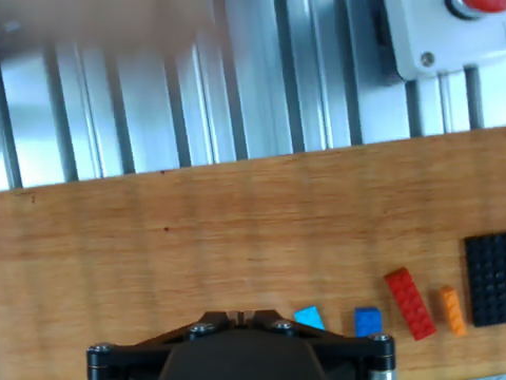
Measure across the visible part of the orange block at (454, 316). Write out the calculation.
Real size: about 3.4 cm
Opposite edges: (447, 286), (459, 336)
Size in pixels = sqrt((459 - 447)^2 + (336 - 286)^2) = 51 px
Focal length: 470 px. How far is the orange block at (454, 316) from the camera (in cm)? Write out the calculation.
Distance from the camera = focal length * real size / size in pixels = 470 * 3.4 / 51 = 31.3 cm
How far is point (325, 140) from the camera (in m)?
0.330
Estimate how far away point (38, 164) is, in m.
0.338
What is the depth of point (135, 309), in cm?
34.6
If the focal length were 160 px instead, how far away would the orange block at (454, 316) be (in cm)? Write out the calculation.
Distance from the camera = focal length * real size / size in pixels = 160 * 3.4 / 51 = 10.7 cm
